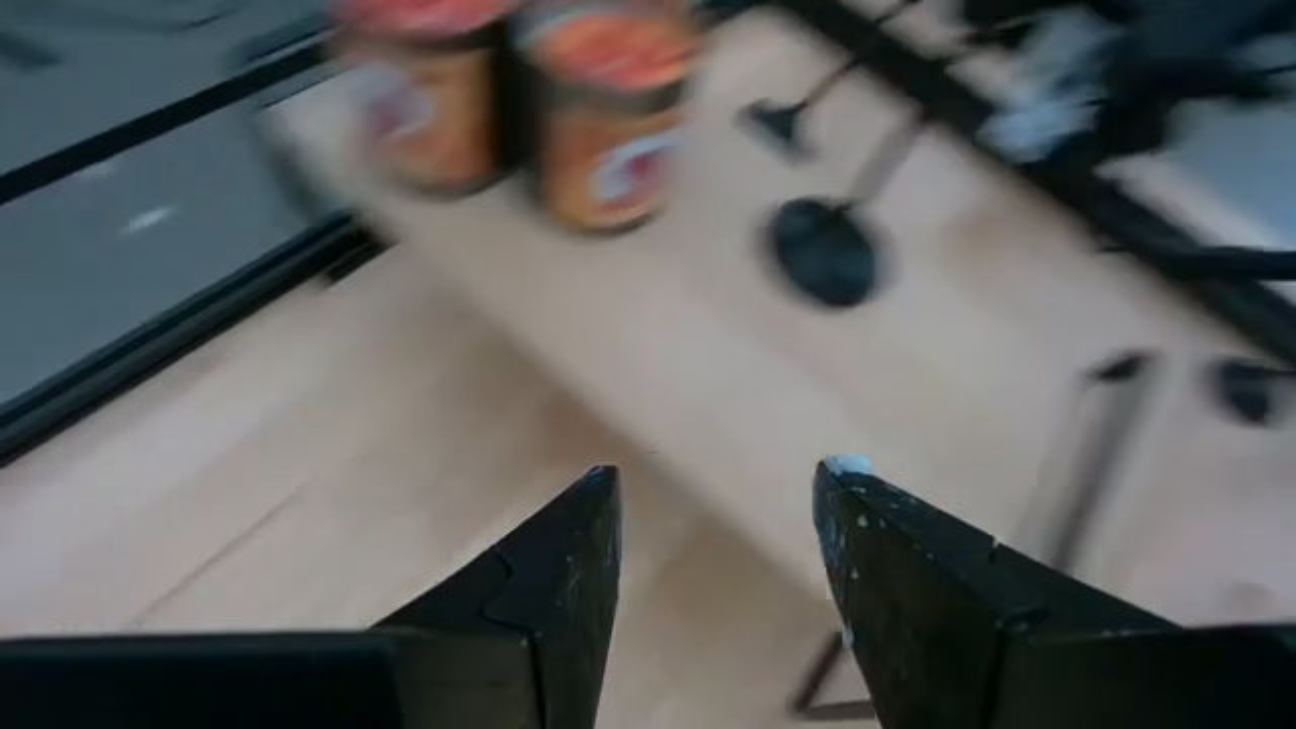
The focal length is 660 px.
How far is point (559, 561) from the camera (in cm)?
7.1
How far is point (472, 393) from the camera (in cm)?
42.7
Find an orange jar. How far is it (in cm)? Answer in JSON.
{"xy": [426, 47], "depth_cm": 24.3}
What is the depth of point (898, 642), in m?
0.08
